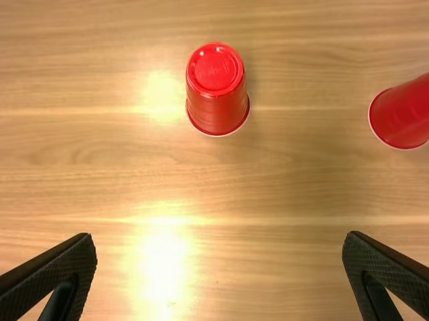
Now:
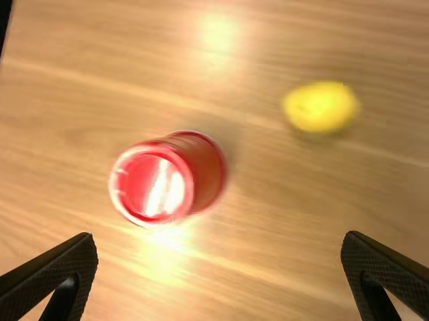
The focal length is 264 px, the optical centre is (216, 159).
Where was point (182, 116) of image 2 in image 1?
[119, 120]
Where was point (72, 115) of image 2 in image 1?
[32, 141]
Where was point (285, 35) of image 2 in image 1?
[178, 49]
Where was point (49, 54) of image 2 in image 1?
[6, 101]
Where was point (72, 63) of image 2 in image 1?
[26, 103]
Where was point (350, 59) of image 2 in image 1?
hidden
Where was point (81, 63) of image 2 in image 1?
[33, 102]
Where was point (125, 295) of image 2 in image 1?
[101, 276]
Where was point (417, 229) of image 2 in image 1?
[305, 152]
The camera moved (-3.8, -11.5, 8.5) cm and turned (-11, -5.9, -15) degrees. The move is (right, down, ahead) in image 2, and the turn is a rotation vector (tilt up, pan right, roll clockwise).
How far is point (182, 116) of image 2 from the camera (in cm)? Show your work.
Match in image 1: (119, 120)
Lens distortion: small
Corrected for the turn = (119, 120) rotated by (11, 5.9, 15) degrees = (164, 47)
Parallax in y = 47 - 116 = -69 px
Pixels from centre = 47 - 159 = -112 px
Depth = (focal length × move down - pixels from centre × move ahead) / parallax = (264 × (-11.5) - (-112) × 8.5) / (-69) = (-3036 - (-952)) / (-69) = -2084 / (-69) = 30.2 cm
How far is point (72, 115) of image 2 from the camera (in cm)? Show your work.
Match in image 1: (32, 141)
Lens distortion: small
Corrected for the turn = (32, 141) rotated by (11, 5.9, 15) degrees = (79, 48)
Parallax in y = 48 - 115 = -67 px
Pixels from centre = 48 - 159 = -111 px
Depth = (focal length × move down - pixels from centre × move ahead) / parallax = (264 × (-11.5) - (-111) × 8.5) / (-67) = (-3036 - (-943.5)) / (-67) = -2092.5 / (-67) = 31.2 cm
